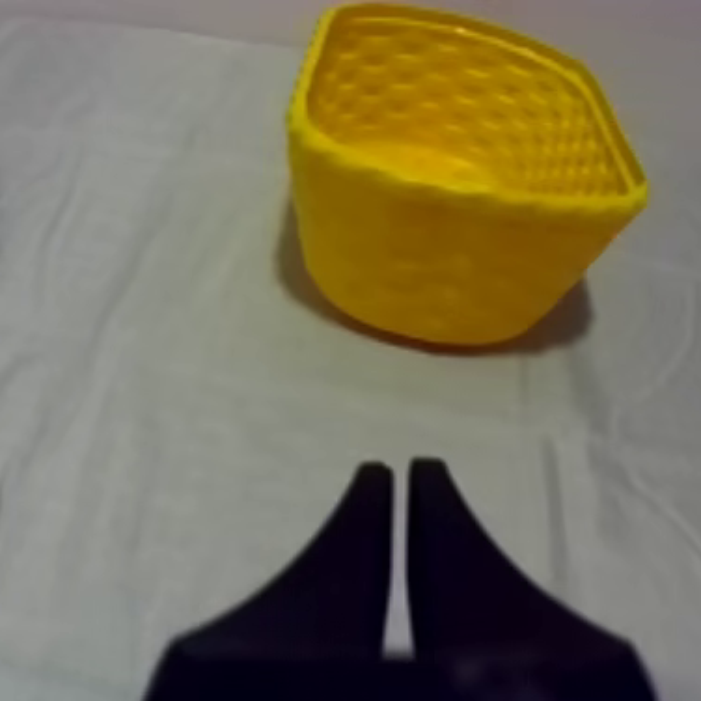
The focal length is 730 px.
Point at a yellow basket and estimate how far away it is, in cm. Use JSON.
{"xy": [483, 161], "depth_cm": 49.4}
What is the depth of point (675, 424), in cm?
37.9
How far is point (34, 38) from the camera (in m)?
0.516
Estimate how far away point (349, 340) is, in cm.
36.6
